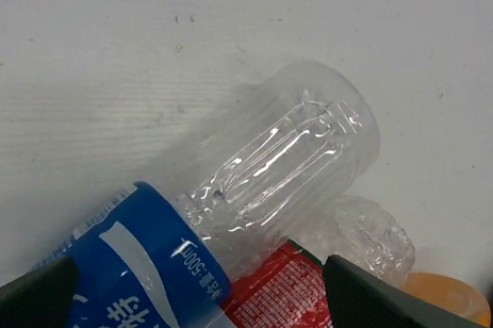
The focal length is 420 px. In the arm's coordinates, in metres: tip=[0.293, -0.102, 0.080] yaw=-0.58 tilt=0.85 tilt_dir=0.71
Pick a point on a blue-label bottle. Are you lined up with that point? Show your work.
Blue-label bottle: at (131, 302)
Going straight down, the gripper lands at: (186, 277)
Gap right in the image ~ -0.021 m
Gap up in the image ~ -0.009 m
Image right, in the arm's axes = (cos(yaw), sin(yaw)) = (cos(-0.58), sin(-0.58)) = (0.836, -0.548)
Image up, in the arm's axes = (-sin(yaw), cos(yaw)) = (0.548, 0.836)
Move = gap right * image right + gap up * image up = -0.021 * (0.836, -0.548) + (-0.009) * (0.548, 0.836) = (-0.022, 0.004) m
Goal = tip + move = (0.293, -0.102) + (-0.022, 0.004) = (0.271, -0.098) m
Length of the move = sqrt((-0.022)**2 + 0.004**2) = 0.022 m
Lined up (within 0.02 m)? 0.022 >= 0.02, so no
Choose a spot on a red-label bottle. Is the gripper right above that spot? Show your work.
Red-label bottle: at (280, 313)
Going straight down, the gripper lands at: (186, 277)
Gap right in the image ~ 0.044 m
Gap up in the image ~ -0.019 m
Image right, in the arm's axes = (cos(yaw), sin(yaw)) = (cos(-0.58), sin(-0.58)) = (0.836, -0.548)
Image up, in the arm's axes = (-sin(yaw), cos(yaw)) = (0.548, 0.836)
Move = gap right * image right + gap up * image up = 0.044 * (0.836, -0.548) + (-0.019) * (0.548, 0.836) = (0.026, -0.040) m
Goal = tip + move = (0.293, -0.102) + (0.026, -0.040) = (0.319, -0.142) m
Length of the move = sqrt(0.026**2 + (-0.040)**2) = 0.048 m
Lined up (within 0.02 m)? 0.048 >= 0.02, so no
